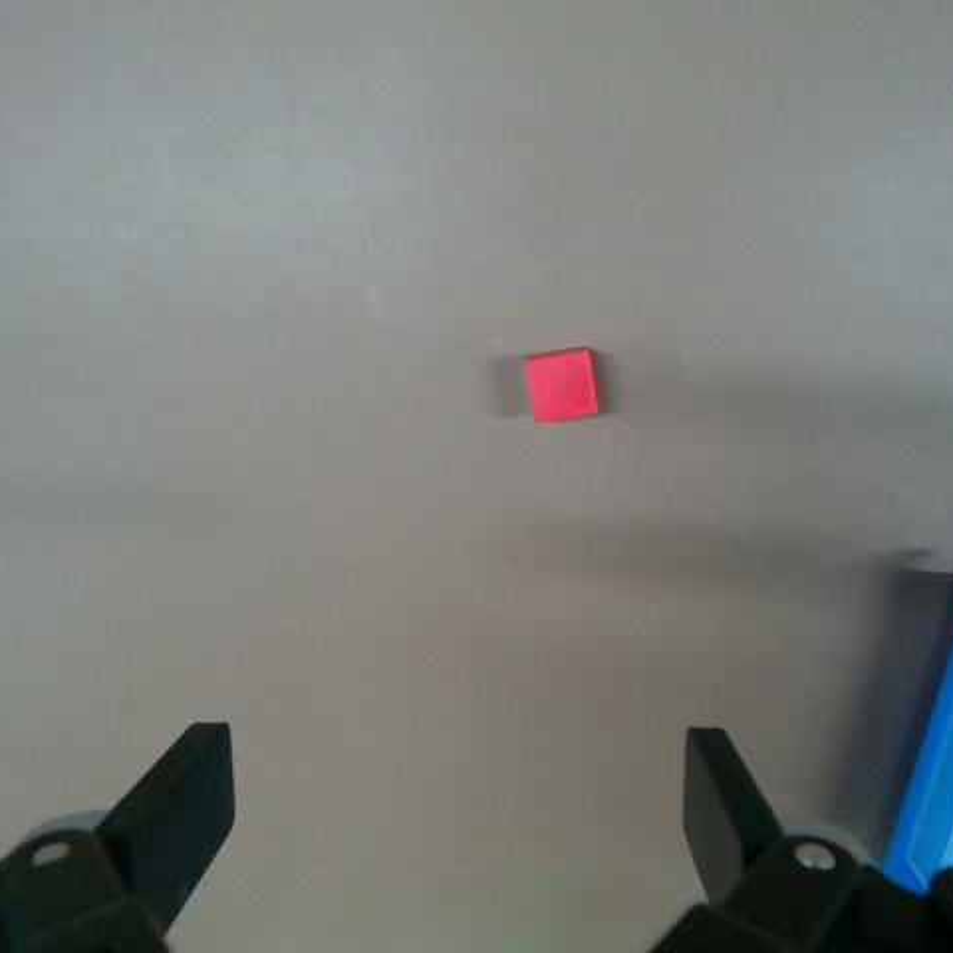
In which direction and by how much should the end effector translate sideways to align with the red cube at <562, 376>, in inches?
Right: 1.5 inches.

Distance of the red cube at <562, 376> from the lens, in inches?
16.3 inches.

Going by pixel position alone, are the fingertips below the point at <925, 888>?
No.

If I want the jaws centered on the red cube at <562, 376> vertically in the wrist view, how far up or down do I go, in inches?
Up: 3.9 inches.

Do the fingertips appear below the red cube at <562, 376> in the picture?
Yes.

